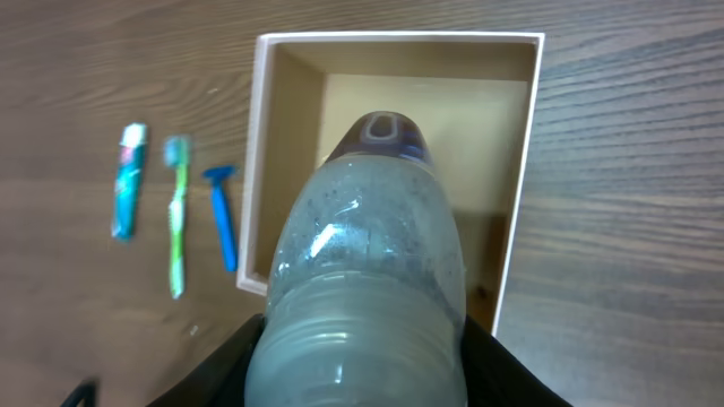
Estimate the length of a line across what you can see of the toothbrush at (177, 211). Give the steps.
True size: about 19.7 cm
Edges: (177, 136), (177, 299)
Apparent size = 299 - 136 = 163 px
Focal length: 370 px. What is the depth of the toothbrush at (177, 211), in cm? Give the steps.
Distance = focal length * true size / apparent size = 370 * 19.7 / 163 = 44.7 cm
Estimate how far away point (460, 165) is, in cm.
32.2
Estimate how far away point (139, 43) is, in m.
0.456
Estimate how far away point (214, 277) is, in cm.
42.9
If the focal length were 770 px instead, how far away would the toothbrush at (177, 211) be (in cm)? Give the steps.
Distance = focal length * true size / apparent size = 770 * 19.7 / 163 = 93.1 cm
